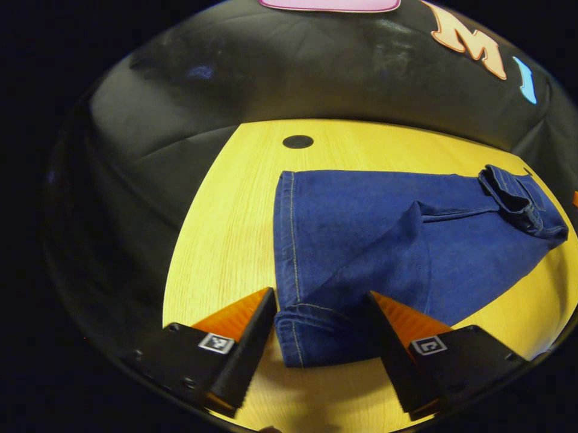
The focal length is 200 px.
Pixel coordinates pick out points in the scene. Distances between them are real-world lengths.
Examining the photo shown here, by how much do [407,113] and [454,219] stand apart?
0.343m

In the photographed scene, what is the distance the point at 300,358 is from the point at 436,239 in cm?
18.5

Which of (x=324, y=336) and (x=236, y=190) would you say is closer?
(x=324, y=336)

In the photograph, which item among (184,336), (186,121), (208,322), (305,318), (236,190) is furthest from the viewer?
(186,121)

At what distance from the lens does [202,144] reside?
0.412 meters

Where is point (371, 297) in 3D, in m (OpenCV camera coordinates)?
(0.058, 0.068, 0.120)

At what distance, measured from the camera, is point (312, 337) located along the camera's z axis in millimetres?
117

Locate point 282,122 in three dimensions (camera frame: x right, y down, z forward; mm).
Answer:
(-24, -235, 381)

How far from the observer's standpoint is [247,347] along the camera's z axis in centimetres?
7.5

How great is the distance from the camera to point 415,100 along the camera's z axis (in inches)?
11.71

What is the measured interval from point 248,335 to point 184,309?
0.113 meters

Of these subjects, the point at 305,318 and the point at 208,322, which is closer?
the point at 208,322

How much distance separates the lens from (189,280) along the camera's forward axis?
0.561 feet

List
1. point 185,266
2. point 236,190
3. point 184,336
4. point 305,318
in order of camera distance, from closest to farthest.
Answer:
point 184,336 < point 305,318 < point 185,266 < point 236,190

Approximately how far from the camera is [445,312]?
0.364 ft

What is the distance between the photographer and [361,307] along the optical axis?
4.99 inches

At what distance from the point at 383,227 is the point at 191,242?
211 mm

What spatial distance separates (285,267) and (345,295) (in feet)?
0.190

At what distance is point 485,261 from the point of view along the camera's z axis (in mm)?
129

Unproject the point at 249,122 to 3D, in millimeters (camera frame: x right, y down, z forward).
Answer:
(-100, -243, 389)

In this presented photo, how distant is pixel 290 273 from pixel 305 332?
5.8 cm

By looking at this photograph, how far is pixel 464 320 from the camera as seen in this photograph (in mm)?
102

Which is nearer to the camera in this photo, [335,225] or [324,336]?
[324,336]
